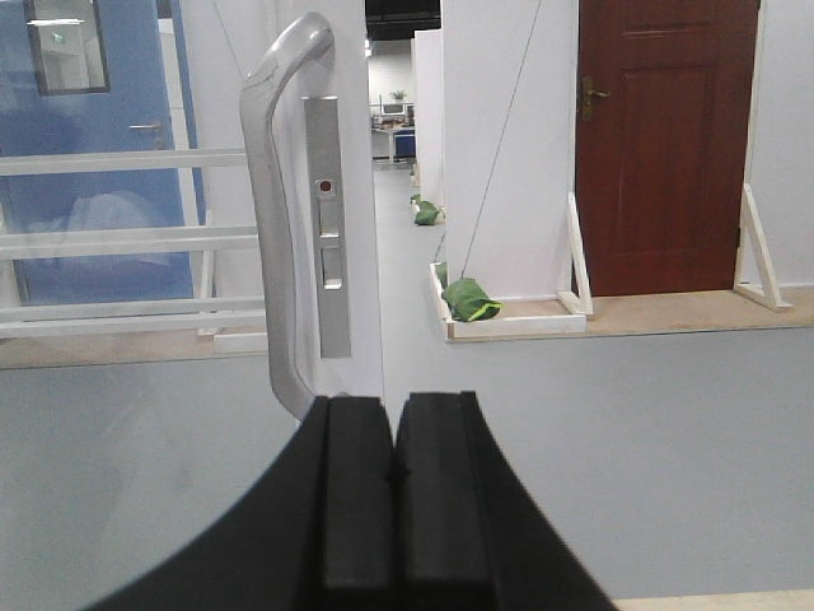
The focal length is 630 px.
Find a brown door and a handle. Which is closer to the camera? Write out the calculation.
Brown door: pixel (662, 140), depth ≈ 296.3 cm
Handle: pixel (271, 215), depth ≈ 47.0 cm
Depths: 47.0 < 296.3
Closer to the camera: handle
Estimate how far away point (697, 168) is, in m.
2.998
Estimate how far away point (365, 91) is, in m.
0.487
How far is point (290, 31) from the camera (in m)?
0.447
